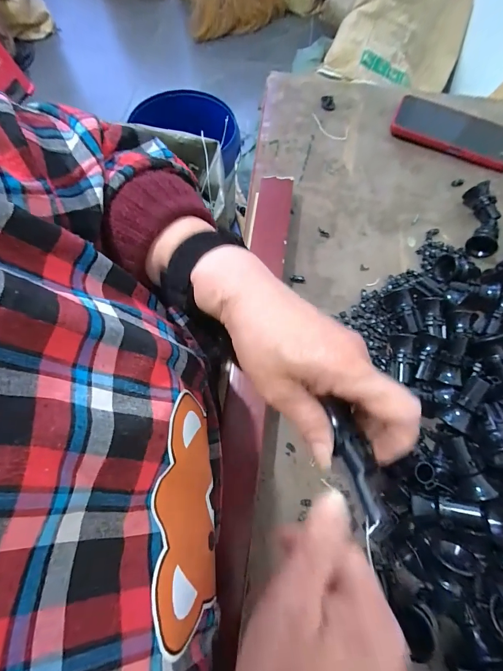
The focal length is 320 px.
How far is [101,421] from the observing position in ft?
0.496

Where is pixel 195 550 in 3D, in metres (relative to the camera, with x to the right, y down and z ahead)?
(-0.032, 0.123, 0.192)

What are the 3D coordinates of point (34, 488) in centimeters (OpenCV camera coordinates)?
(-8.0, 5.6, 12.4)

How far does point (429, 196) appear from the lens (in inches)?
15.70

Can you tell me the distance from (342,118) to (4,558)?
55.6 centimetres

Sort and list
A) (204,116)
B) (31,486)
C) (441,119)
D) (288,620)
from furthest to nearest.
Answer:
(204,116)
(441,119)
(288,620)
(31,486)

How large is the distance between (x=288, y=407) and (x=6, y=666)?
147 millimetres

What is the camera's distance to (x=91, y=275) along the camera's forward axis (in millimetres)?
188

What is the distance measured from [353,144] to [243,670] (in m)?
0.519

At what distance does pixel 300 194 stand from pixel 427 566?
0.388 m

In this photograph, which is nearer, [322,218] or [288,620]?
[288,620]

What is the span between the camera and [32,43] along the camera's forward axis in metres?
1.517

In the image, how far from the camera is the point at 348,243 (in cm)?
37.8

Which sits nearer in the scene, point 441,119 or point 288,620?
point 288,620

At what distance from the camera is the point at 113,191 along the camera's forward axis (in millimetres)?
219

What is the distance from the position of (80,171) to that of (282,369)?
18.9cm

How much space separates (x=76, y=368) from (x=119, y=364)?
0.067ft

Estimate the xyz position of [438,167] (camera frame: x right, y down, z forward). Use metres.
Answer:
(0.251, -0.226, 0.418)

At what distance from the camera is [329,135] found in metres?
0.433

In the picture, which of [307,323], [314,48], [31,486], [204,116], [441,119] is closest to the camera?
[31,486]

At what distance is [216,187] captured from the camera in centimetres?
54.9

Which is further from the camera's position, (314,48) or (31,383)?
(314,48)

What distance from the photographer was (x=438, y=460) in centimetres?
27.8
